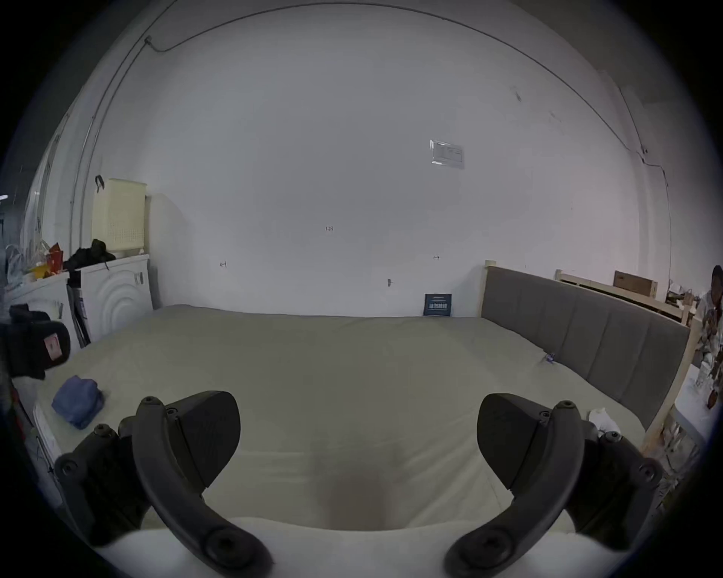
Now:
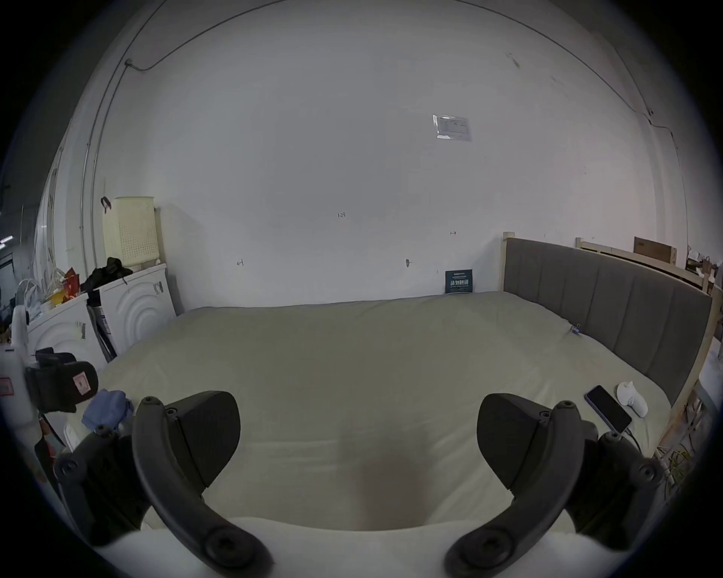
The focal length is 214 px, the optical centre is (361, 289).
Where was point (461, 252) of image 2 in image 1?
[443, 277]
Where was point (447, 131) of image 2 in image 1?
[442, 158]
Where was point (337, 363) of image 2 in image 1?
[313, 376]
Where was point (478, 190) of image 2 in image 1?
[465, 218]
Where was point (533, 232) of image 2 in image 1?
[514, 262]
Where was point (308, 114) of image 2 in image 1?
[310, 124]
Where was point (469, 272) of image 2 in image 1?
[448, 297]
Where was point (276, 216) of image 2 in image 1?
[265, 222]
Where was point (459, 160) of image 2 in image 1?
[450, 187]
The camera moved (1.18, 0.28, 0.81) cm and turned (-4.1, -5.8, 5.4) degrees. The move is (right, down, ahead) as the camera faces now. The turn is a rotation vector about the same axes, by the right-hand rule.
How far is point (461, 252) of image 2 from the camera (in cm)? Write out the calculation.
Same point in image 1: (443, 277)
Lens distortion: too large to triangulate
Estimated depth ~ 113.7 cm
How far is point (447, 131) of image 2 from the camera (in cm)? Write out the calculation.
Same point in image 1: (442, 158)
Lens distortion: too large to triangulate
Estimated depth ~ 94.7 cm
